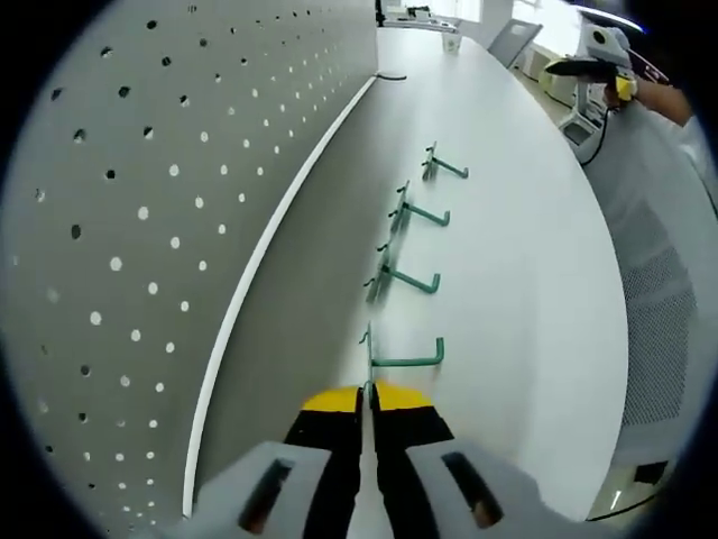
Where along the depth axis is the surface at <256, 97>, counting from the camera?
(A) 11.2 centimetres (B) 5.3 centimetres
A

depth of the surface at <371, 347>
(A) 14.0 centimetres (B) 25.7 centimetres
A

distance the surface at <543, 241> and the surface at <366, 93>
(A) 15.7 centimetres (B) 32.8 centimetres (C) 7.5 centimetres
B

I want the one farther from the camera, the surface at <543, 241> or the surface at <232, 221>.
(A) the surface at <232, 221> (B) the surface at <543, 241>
B

